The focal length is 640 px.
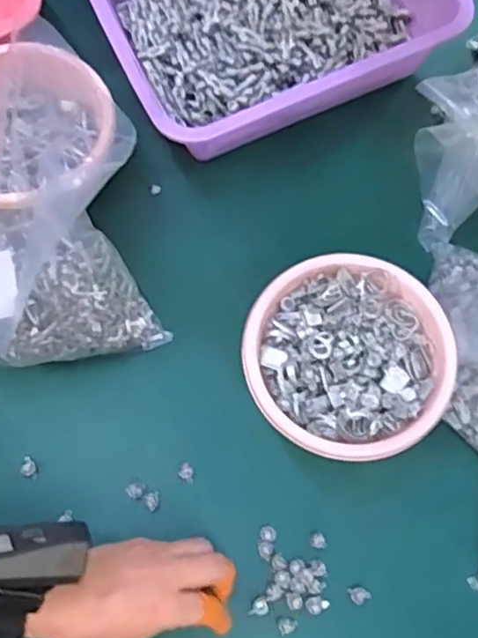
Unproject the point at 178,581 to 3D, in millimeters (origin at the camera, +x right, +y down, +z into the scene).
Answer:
(-40, 174, 417)

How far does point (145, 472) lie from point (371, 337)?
0.220 metres

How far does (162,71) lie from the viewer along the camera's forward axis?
575mm

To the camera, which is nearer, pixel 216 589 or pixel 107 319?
pixel 216 589

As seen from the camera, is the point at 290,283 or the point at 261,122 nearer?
the point at 290,283

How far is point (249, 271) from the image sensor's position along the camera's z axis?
616mm

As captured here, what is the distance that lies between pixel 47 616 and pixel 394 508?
0.265 meters

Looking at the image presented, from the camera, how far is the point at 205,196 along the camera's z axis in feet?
2.025

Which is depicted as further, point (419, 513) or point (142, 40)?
point (142, 40)

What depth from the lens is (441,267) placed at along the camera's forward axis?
0.555 metres

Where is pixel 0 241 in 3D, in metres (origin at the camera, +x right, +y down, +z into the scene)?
(-0.186, -0.060, 0.507)

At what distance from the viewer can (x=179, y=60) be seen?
0.573m

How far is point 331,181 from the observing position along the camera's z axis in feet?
2.062

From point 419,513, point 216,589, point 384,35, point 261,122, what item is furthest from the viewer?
point 384,35

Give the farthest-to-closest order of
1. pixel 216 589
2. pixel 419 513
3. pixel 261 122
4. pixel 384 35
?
pixel 384 35 → pixel 261 122 → pixel 419 513 → pixel 216 589

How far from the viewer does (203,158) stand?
1.951ft

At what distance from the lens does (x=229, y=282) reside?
614 mm

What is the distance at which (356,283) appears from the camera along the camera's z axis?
0.482 meters

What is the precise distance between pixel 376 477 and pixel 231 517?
0.120 meters

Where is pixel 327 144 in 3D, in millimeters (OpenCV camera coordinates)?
(86, -167, 627)

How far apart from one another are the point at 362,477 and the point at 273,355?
0.417 ft

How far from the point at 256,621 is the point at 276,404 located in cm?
16.9

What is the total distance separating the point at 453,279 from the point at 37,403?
14.74 inches
